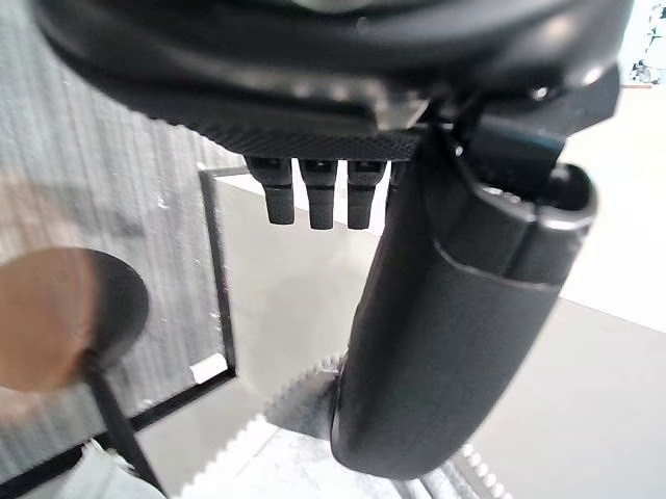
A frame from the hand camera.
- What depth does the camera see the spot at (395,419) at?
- 3.2 in
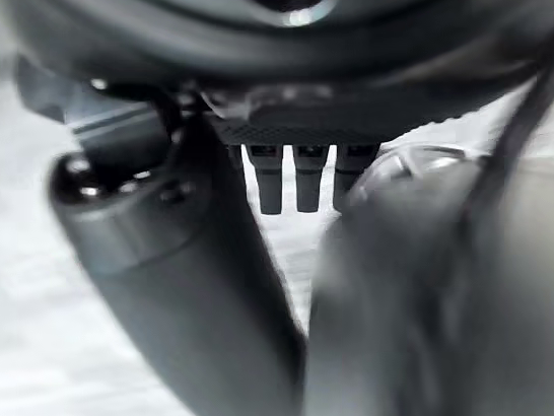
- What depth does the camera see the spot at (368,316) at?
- 2.7 in
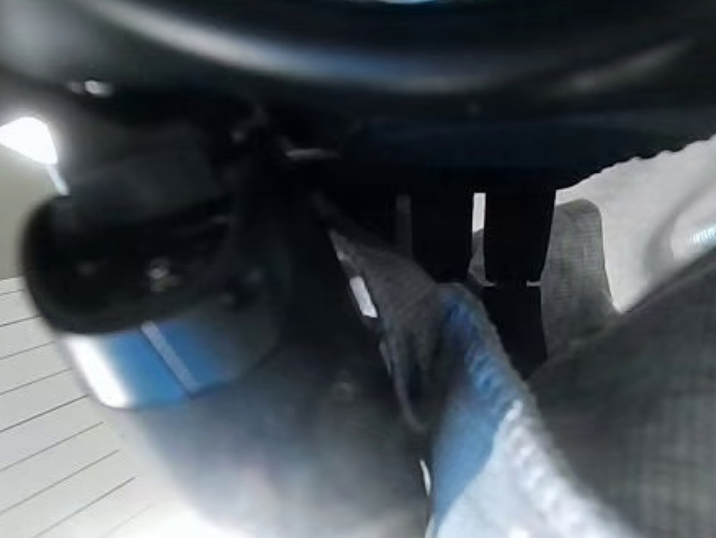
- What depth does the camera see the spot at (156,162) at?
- 2.5 in
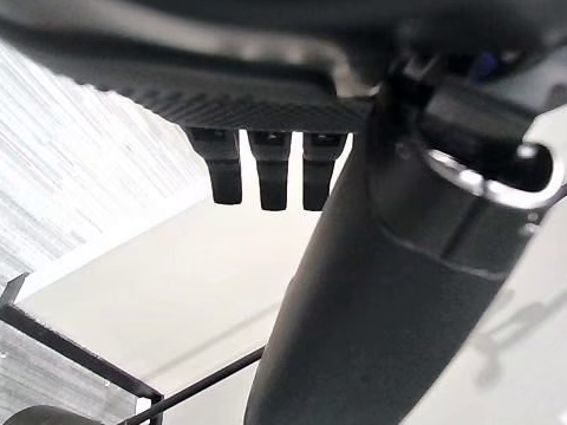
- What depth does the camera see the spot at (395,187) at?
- 2.3 in
